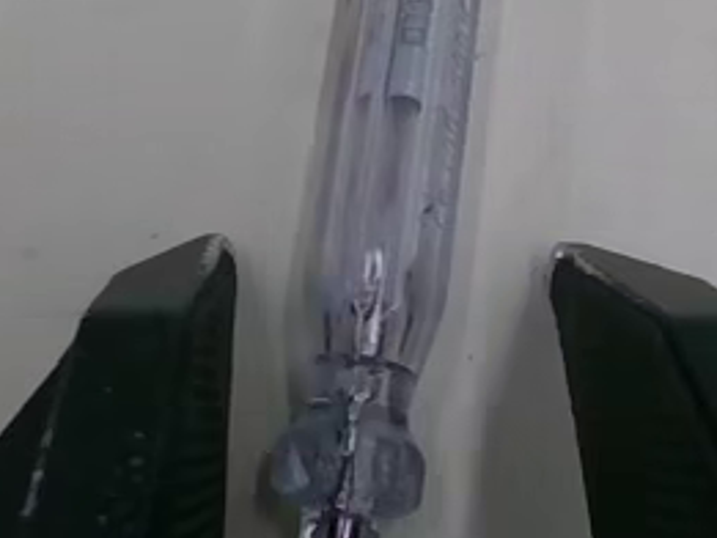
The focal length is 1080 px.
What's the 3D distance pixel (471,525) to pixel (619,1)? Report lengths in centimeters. 5.7cm
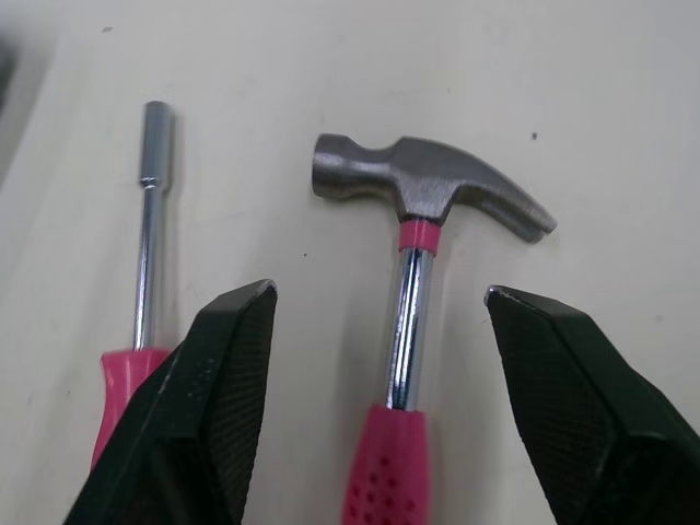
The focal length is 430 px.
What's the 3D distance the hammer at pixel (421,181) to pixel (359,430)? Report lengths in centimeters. 7.4cm
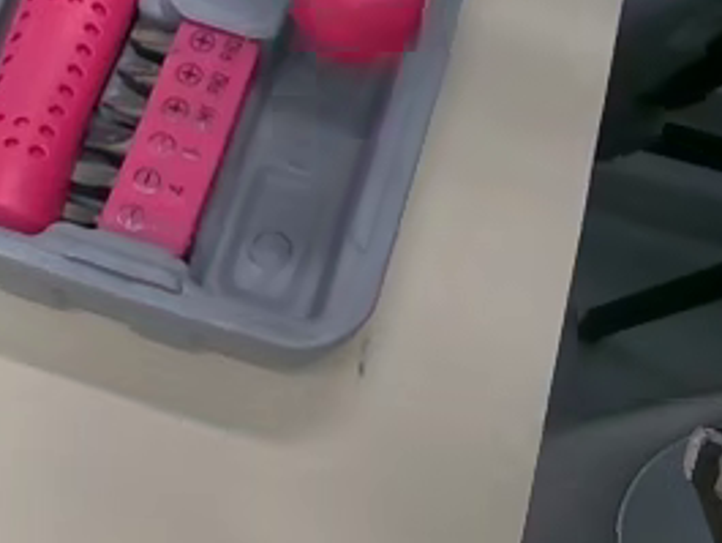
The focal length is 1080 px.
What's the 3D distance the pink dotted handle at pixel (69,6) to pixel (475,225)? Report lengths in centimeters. 8.8cm
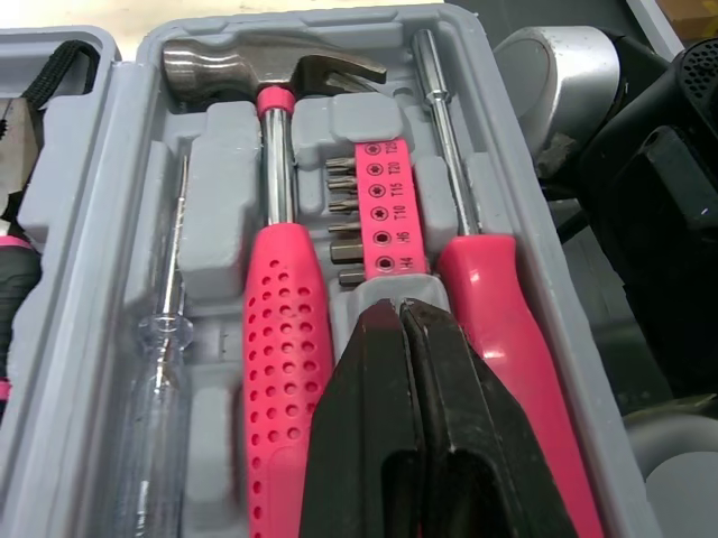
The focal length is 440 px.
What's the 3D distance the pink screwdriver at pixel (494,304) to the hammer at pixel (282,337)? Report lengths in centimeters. 4.9cm
